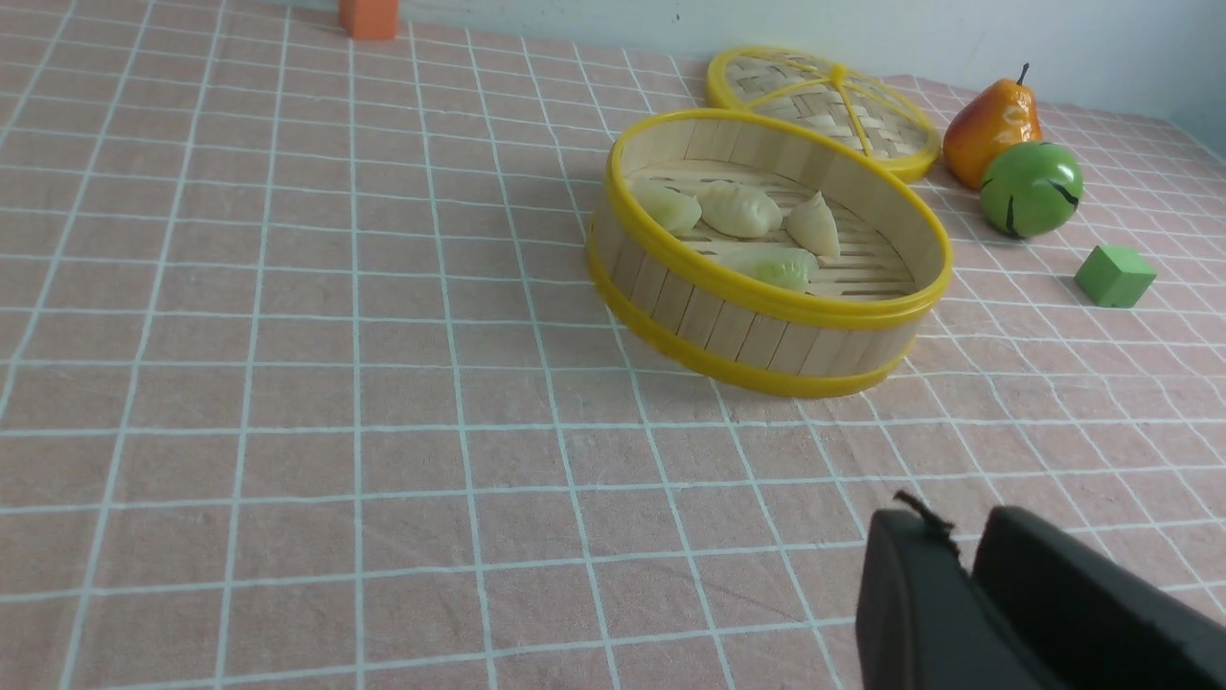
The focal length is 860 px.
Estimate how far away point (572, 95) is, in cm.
76.4
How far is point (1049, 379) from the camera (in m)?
0.615
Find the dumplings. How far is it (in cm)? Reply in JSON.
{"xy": [737, 208], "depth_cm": 56.0}
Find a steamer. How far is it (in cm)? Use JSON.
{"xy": [766, 341], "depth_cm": 48.2}
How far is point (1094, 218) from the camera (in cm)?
85.4
